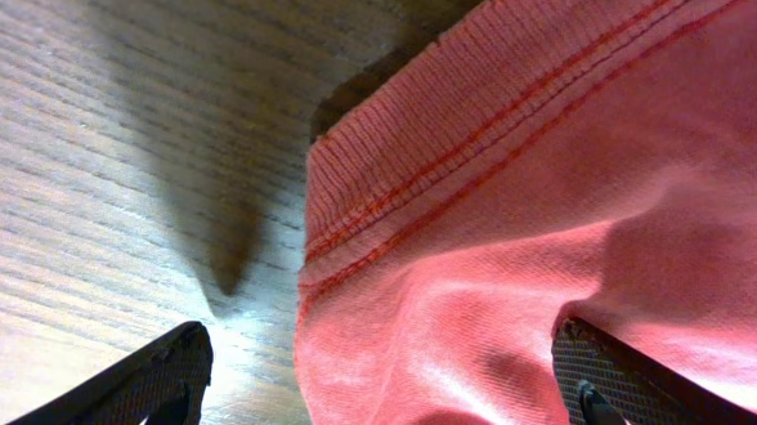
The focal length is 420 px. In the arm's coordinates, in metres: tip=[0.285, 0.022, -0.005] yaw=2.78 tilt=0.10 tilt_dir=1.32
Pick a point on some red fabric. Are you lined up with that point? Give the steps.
Red fabric: pixel (550, 184)
Going straight down, the gripper lands at: (378, 341)
Offset right in the image ≈ 0.029 m
Offset up in the image ≈ 0.042 m
Image right, in the arm's axes = (cos(yaw), sin(yaw)) = (cos(2.78), sin(2.78)) = (-0.935, 0.354)
Image up, in the arm's axes = (-sin(yaw), cos(yaw)) = (-0.354, -0.935)
Move = offset right × image right + offset up × image up = 0.029 × (-0.935, 0.354) + 0.042 × (-0.354, -0.935) = (-0.042, -0.029) m
Target = tip + move = (0.285, 0.022) + (-0.042, -0.029) = (0.243, -0.007) m
Length of the move = √((-0.042)² + (-0.029)²) = 0.051 m
Lined up (within 0.02 m)? 0.051 ≥ 0.02, so no
